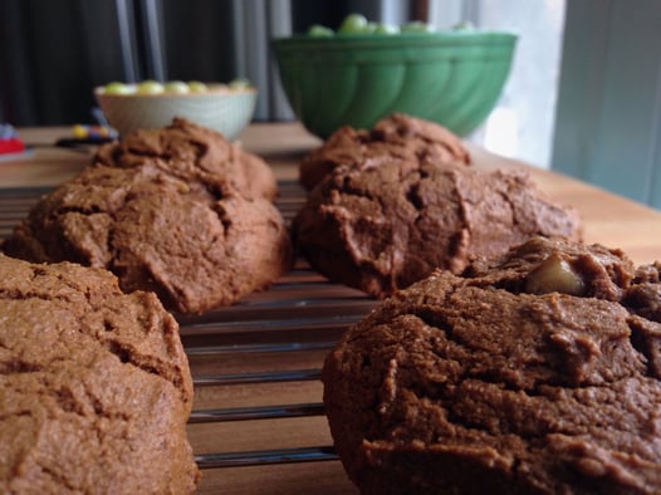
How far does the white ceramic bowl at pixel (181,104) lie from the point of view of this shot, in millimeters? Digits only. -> 905
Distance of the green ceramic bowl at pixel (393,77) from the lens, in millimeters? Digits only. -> 900
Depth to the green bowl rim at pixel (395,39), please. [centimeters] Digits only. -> 88.2
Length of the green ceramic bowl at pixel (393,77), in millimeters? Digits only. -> 210
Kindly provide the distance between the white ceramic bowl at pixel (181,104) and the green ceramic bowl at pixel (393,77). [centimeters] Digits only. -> 20.0
